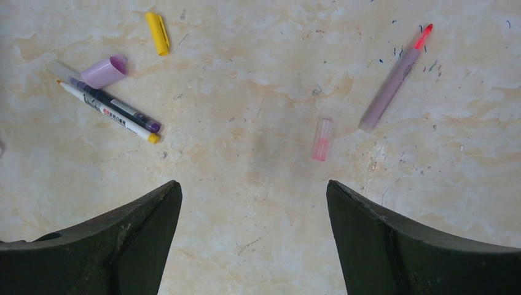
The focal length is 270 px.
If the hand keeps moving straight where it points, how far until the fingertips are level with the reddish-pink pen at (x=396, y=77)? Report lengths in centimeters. 11.8 cm.
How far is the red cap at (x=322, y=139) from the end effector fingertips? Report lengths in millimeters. 126 mm.
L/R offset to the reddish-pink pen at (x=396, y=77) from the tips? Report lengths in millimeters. Right 124 mm.
